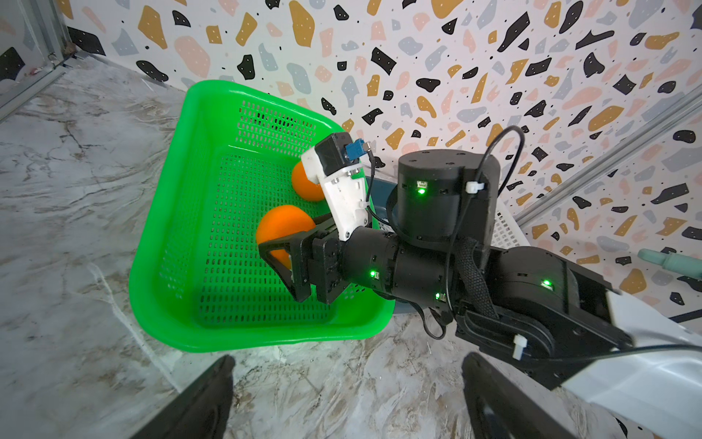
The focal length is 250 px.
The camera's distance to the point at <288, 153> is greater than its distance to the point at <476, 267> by 298mm.
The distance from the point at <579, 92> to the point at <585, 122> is 94mm.
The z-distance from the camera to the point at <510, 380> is 444mm.
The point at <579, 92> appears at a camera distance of 525mm.
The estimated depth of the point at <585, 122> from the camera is 579mm.
